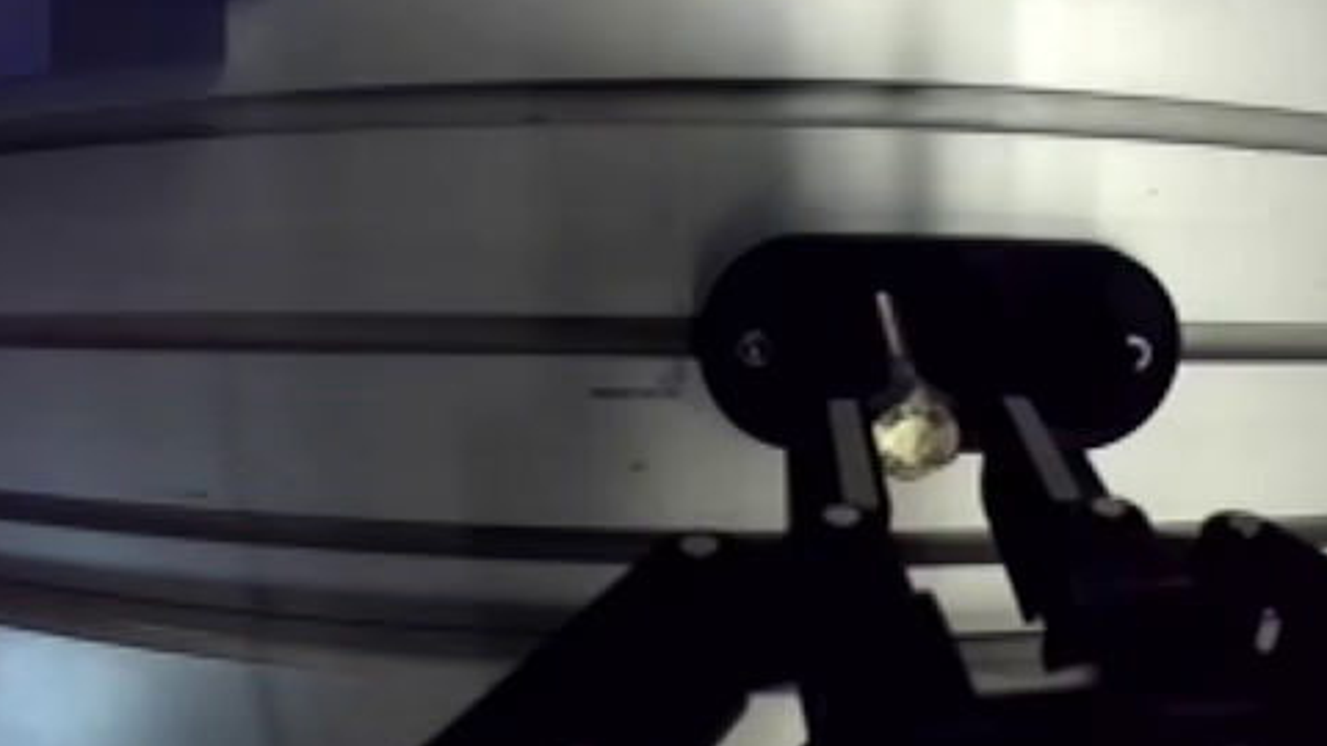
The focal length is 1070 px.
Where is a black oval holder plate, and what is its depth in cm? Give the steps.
Pixel: (1038, 319)
Edges: (692, 339), (1178, 346)
Span in the image = sqrt((1178 - 692)^2 + (346 - 339)^2) = 486 px
Real span ≈ 10.5 cm
Distance from the camera = focal length * real span / span in the image = 1070 * 10.5 / 486 = 23.1 cm
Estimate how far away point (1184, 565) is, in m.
0.12
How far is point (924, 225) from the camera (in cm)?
22.1
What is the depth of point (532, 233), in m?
0.22
